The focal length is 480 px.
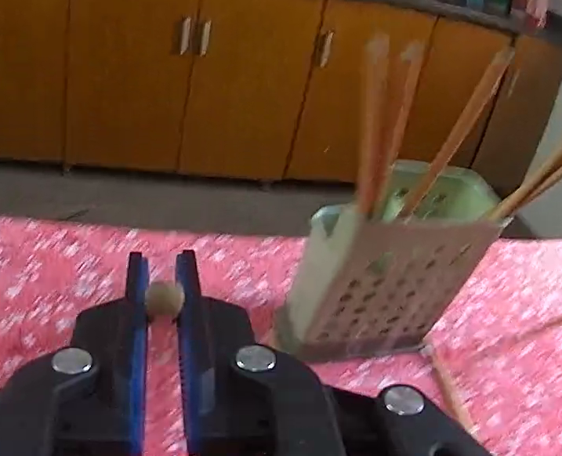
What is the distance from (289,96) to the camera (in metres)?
1.553

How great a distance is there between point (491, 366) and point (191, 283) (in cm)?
40.1

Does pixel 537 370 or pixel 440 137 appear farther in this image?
pixel 440 137

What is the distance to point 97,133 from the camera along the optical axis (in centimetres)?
146.2

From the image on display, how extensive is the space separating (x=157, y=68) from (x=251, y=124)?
14.74 inches

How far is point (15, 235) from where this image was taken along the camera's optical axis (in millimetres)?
388

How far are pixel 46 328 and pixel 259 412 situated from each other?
0.306 meters

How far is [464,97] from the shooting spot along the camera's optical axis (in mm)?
1719

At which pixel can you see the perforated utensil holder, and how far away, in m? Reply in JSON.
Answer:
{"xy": [387, 289], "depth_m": 0.341}

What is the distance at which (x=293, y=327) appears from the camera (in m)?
0.372

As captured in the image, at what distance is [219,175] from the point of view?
1690mm

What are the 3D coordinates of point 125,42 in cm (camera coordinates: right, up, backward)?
(-45.2, 54.9, -130.0)

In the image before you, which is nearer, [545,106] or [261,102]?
[261,102]

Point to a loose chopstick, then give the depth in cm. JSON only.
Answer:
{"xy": [450, 381], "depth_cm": 39.0}

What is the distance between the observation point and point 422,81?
5.359ft

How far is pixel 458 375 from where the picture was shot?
15.74 inches

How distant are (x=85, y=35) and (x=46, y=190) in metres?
0.537

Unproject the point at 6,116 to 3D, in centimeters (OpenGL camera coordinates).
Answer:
(-87.7, 34.8, -134.1)

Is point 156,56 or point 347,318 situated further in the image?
point 156,56

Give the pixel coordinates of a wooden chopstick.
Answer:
[164, 302]
